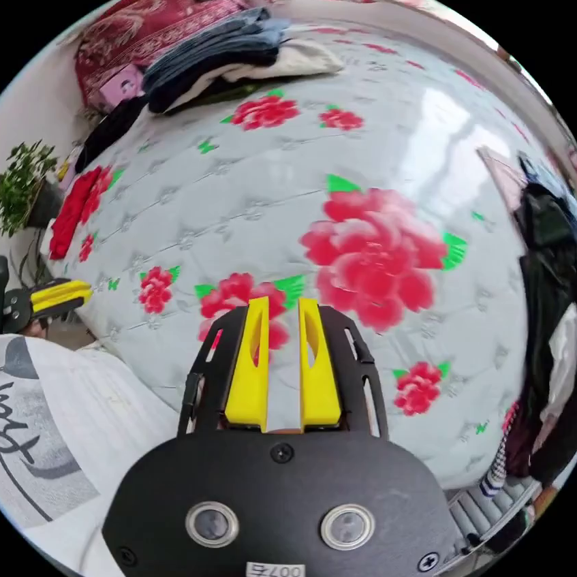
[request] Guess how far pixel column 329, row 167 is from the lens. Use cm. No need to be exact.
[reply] Roughly 26 cm.
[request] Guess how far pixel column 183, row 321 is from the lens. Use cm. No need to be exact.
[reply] Roughly 26 cm.
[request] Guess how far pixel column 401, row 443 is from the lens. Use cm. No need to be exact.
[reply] Roughly 20 cm.
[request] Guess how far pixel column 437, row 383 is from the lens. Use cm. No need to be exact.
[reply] Roughly 21 cm.
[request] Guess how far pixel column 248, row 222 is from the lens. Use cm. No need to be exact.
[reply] Roughly 27 cm.
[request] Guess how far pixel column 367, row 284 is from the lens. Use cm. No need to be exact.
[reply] Roughly 24 cm.
